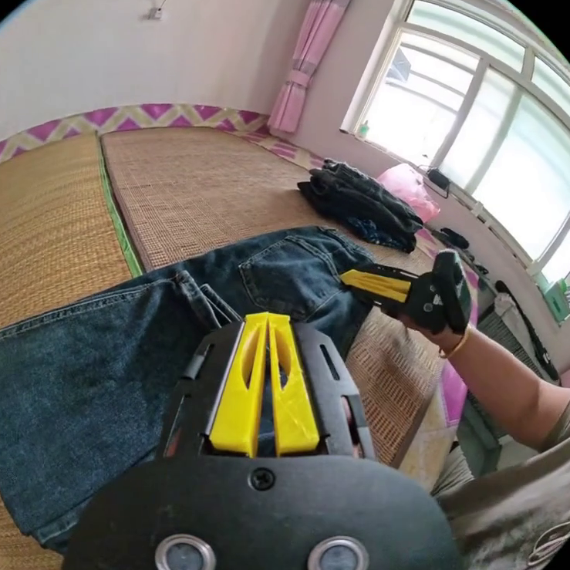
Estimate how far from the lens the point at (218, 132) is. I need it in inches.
66.2

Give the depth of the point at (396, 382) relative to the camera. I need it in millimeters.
369

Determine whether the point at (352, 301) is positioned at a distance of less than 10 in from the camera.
no

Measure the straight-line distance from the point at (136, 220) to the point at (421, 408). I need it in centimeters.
79.9

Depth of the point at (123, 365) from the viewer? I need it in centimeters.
23.1

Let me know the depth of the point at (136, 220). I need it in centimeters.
48.4

